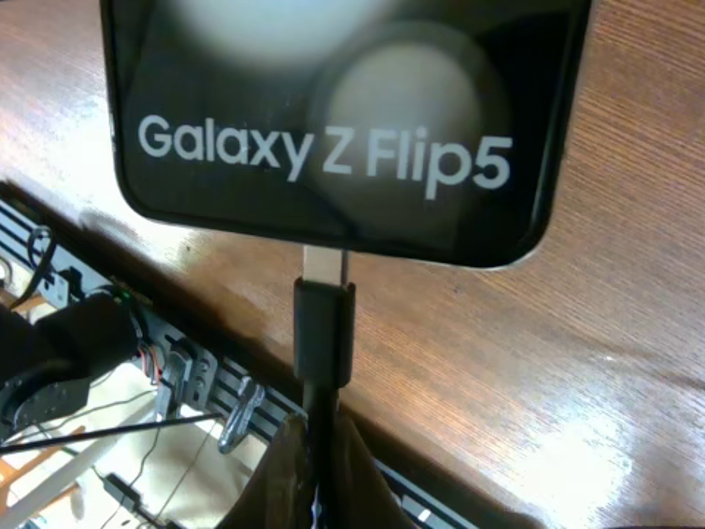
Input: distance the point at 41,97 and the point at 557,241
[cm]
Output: 41.4
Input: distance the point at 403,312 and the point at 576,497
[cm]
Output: 16.1
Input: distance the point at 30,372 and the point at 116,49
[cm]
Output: 29.2
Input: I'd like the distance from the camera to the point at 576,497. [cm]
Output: 31.1
